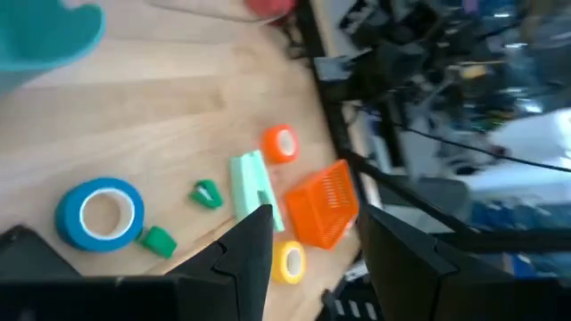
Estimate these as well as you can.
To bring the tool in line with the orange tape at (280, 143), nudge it left.
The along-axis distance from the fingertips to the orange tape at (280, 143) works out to 336 mm.
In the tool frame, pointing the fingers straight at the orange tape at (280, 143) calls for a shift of 23 mm to the left and 68 mm down.
